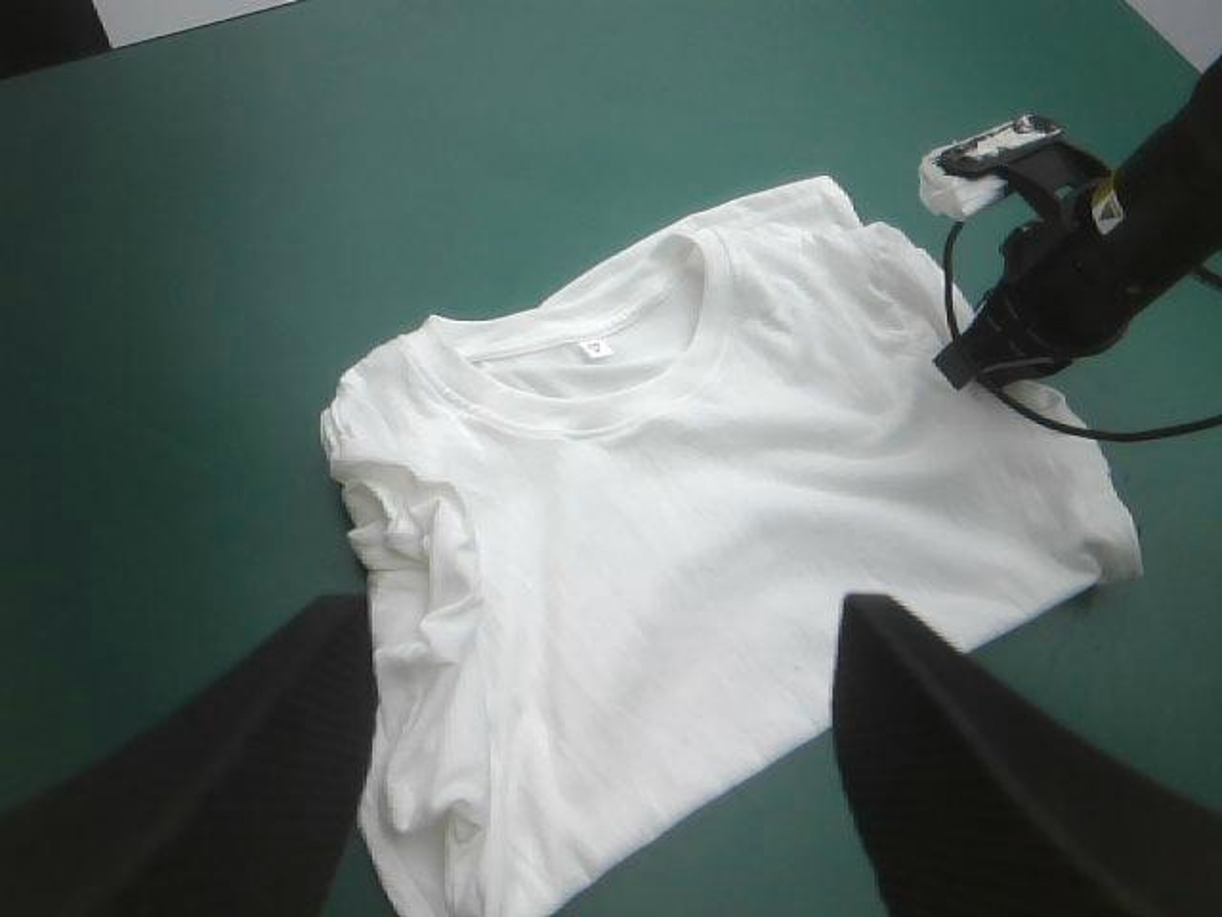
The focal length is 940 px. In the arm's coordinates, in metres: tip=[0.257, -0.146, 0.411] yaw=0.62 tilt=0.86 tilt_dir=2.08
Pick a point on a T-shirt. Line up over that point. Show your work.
T-shirt: pixel (625, 488)
Going straight down, the gripper lands at: (517, 843)
Gap right in the picture ~ 0.052 m
Gap up in the picture ~ 0.168 m
Picture right, in the arm's axes = (cos(yaw), sin(yaw)) = (cos(0.62), sin(0.62)) = (0.814, 0.581)
Picture up, in the arm's axes = (-sin(yaw), cos(yaw)) = (-0.581, 0.814)
Move = gap right * picture right + gap up * picture up = 0.052 * (0.814, 0.581) + 0.168 * (-0.581, 0.814) = (-0.055, 0.167) m
Goal = tip + move = (0.257, -0.146) + (-0.055, 0.167) = (0.202, 0.021) m
Distance to move = sqrt((-0.055)**2 + 0.167**2) = 0.176 m
Lined up to begin with (within 0.02 m)? 0.176 >= 0.02, so no
